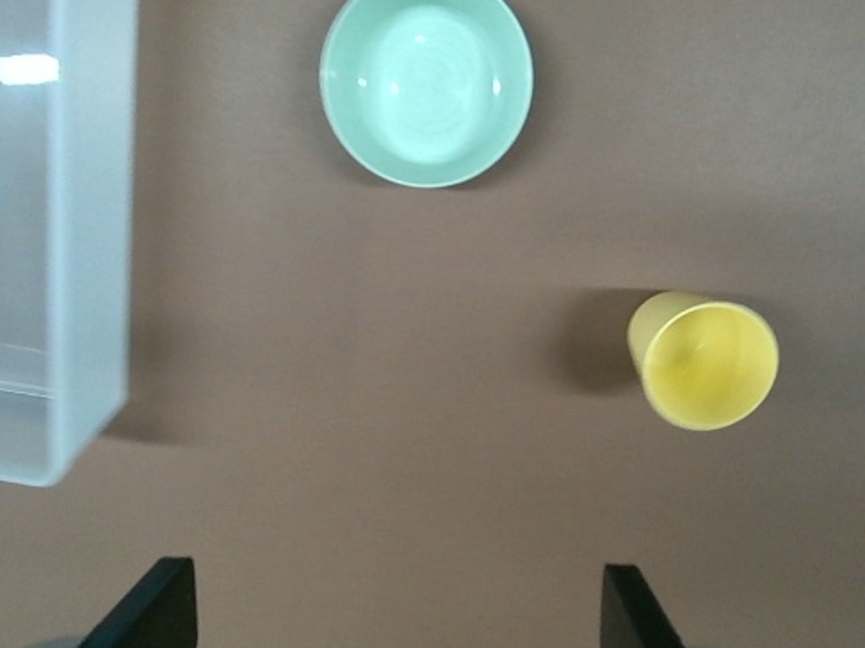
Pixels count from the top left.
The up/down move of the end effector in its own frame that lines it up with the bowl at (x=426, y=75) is 8 in up.
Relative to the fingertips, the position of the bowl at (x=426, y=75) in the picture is higher.
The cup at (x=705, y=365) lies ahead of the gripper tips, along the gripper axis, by 12 in.
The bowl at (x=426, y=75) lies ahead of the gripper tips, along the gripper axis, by 11 in.
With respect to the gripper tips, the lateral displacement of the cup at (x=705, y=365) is 7 in to the right.
